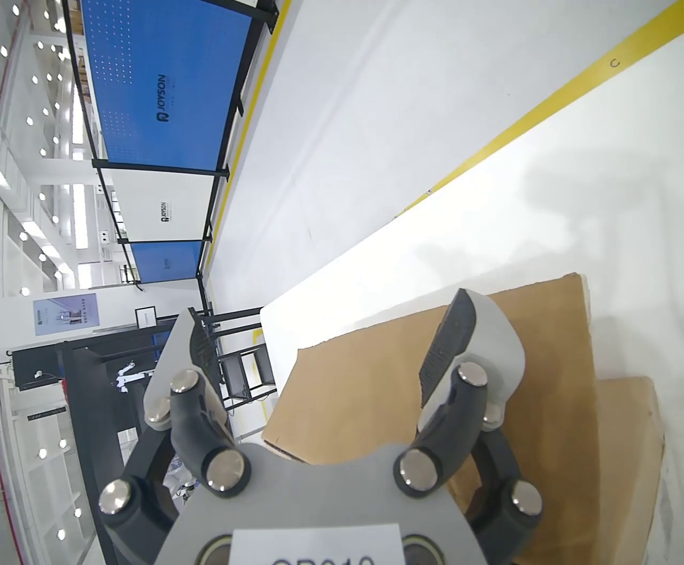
Comparing the point at x=297, y=314 with the point at x=569, y=167, the nearer to the camera is the point at x=569, y=167.
Comparing the point at x=567, y=149 with the point at x=80, y=409, the nearer to the camera is the point at x=567, y=149.
Comparing the point at x=339, y=266 with the point at x=100, y=458, the nearer to the camera is the point at x=339, y=266.
By my estimate, the point at x=363, y=274 is 344 millimeters from the camera.
